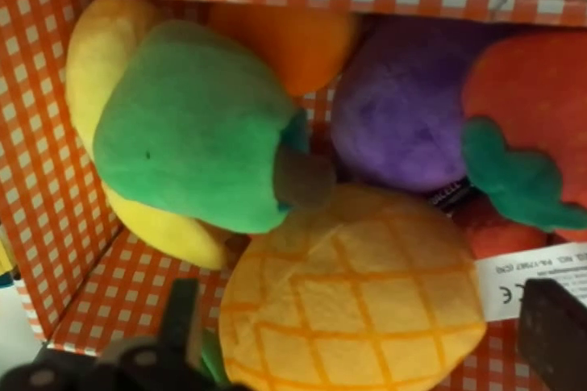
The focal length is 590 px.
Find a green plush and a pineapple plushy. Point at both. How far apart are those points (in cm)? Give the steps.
Green plush: at (202, 116), depth ≈ 17.4 cm
Pineapple plushy: at (353, 319), depth ≈ 18.8 cm
Offset in the image plane ≈ 7.8 cm
Depth offset = 18.8 - 17.4 = 1.4 cm
Total distance = sqrt(offset in the image plane^2 + depth offset^2) = sqrt(7.8^2 + 1.4^2) = 7.9 cm
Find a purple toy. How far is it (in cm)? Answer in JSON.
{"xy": [396, 124], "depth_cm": 20.0}
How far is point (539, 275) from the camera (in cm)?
18.7
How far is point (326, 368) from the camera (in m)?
0.191
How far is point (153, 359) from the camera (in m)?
0.114
